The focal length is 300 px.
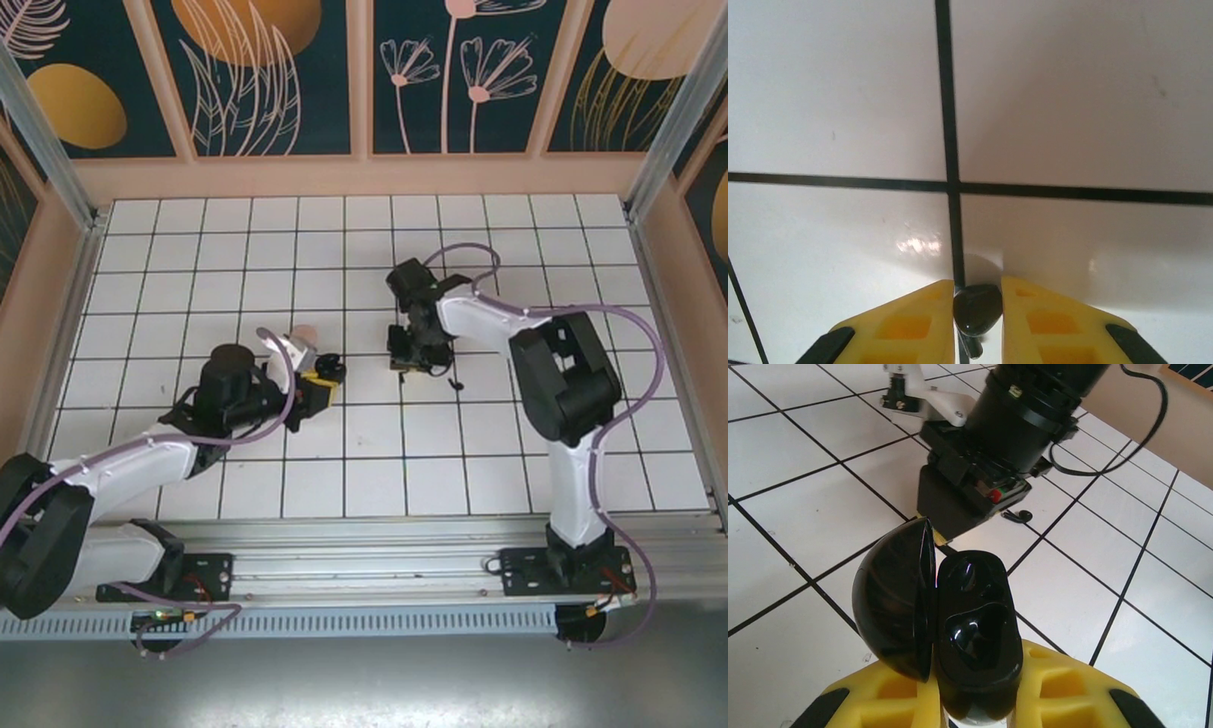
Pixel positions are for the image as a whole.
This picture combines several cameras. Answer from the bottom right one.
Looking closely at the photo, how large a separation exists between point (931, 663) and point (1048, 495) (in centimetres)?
33.5

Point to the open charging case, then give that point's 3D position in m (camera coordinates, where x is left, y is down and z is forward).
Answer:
[974,629], at (-0.001, 0.020, 0.075)

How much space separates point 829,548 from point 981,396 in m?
0.162

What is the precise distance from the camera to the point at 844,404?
0.368 m

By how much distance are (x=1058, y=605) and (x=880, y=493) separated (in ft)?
0.651

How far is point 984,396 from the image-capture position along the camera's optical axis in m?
0.184

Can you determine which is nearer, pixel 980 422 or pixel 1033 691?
pixel 1033 691

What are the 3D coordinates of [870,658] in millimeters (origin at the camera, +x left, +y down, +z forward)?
(66, 73, 199)

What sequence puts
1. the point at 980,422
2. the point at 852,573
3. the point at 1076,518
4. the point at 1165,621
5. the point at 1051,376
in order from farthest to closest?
the point at 1076,518
the point at 1165,621
the point at 852,573
the point at 980,422
the point at 1051,376

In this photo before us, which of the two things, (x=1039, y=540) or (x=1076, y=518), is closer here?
(x=1039, y=540)

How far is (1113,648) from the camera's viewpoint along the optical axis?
0.855 feet

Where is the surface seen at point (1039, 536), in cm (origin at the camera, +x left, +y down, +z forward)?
(-7.5, -1.2, 32.1)

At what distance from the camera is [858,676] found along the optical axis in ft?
0.226

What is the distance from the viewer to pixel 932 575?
0.266 ft

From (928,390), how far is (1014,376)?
7.1cm

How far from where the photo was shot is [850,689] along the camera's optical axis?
0.212 ft

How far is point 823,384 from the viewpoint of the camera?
380 mm

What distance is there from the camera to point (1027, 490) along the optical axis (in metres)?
0.224
